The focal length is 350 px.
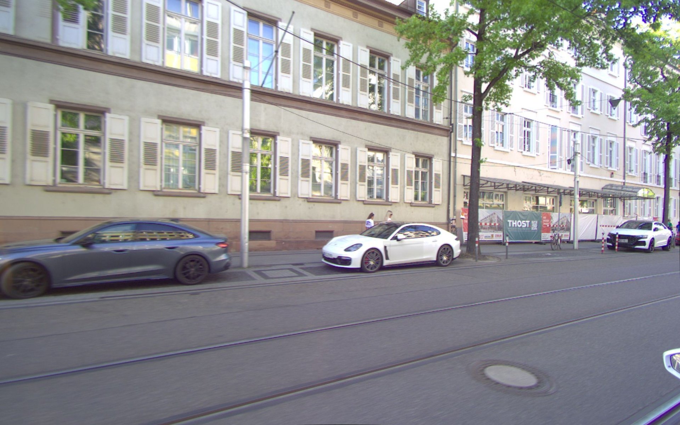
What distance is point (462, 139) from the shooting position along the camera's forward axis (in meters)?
19.7

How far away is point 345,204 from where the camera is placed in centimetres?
1593

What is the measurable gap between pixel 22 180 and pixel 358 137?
12.0 meters

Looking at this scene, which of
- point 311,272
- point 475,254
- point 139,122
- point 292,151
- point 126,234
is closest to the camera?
point 126,234

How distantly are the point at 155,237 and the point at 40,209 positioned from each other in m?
5.76

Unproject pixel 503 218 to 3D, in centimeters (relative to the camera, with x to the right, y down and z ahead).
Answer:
(964, 21, 2090)

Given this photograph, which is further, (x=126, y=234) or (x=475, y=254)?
(x=475, y=254)

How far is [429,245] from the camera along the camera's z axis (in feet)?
37.4

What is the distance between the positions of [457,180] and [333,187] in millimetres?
7912

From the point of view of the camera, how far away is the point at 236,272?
9.26m

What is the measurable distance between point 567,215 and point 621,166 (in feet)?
34.7

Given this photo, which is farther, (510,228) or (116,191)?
(510,228)

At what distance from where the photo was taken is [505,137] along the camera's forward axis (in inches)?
858

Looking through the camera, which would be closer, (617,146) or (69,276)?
(69,276)

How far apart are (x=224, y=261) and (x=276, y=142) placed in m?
6.81

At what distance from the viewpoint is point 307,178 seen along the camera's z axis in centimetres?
1486

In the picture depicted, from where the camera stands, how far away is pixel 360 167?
1622 cm

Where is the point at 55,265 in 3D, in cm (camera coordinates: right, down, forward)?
(-552, 94, 670)

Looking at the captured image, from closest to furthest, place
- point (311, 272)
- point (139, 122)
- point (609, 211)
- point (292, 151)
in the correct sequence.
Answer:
1. point (311, 272)
2. point (139, 122)
3. point (292, 151)
4. point (609, 211)

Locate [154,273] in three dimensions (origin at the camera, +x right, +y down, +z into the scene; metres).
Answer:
(-4.09, 1.21, 7.58)

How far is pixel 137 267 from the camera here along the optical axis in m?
7.41

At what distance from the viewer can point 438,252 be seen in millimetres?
11662

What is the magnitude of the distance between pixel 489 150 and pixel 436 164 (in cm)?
470
